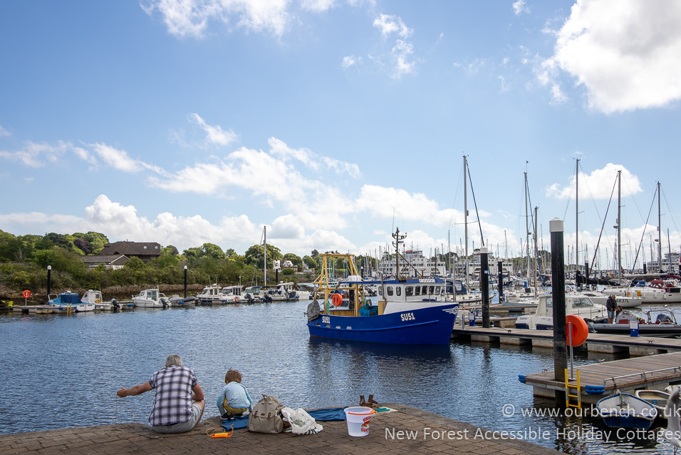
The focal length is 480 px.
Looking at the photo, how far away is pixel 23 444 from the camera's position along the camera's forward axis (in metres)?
6.54

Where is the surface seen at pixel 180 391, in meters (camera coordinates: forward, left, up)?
(6.79, 2.26, -2.31)

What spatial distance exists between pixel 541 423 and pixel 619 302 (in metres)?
36.8

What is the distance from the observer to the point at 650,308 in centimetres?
4176

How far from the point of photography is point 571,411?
1106 cm

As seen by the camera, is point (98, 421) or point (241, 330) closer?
point (98, 421)

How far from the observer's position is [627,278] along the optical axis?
77095 mm

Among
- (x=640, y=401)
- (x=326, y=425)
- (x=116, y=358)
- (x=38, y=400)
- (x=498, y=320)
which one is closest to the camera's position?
(x=326, y=425)

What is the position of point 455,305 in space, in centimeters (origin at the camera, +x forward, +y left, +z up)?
(2228, -532, -362)

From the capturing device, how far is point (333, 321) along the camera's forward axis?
26.4 metres

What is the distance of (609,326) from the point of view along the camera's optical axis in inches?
876

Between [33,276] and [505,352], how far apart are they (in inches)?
2561

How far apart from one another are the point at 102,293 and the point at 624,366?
74.2m

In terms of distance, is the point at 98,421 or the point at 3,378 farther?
the point at 3,378

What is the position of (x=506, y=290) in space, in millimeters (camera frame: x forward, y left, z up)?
(56632, -19464, -7434)

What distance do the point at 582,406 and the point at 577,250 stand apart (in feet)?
122

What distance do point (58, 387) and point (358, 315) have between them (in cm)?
1438

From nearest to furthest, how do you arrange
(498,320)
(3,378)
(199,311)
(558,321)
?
(558,321) → (3,378) → (498,320) → (199,311)

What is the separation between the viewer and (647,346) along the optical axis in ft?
58.9

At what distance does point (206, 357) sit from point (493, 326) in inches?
631

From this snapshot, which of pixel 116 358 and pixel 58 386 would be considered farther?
pixel 116 358

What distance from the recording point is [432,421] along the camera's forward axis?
25.7 ft

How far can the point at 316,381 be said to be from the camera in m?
16.6
